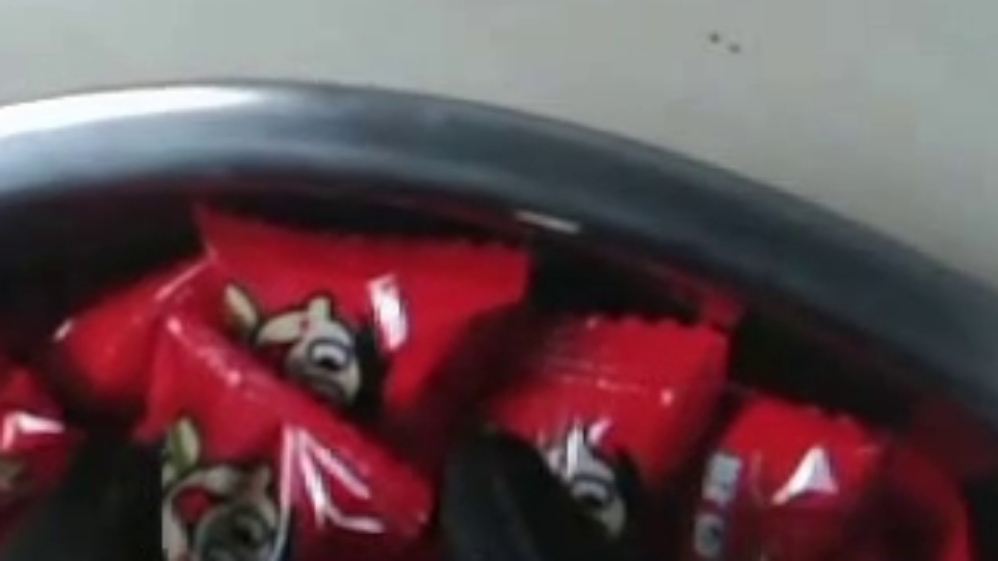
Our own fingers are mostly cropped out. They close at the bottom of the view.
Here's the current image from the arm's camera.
Operator: How far is it, along the gripper's heading, from the fingertips to the bowl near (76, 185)?
Robot: About 0.022 m, forward only.
Operator: Identify whether the end effector should move up or down in the wrist image to point at the bowl.
Robot: Up, toward the bowl.
Operator: Quick one: lateral offset from the jaws to the bowl?
Robot: My estimate is 0.019 m left.
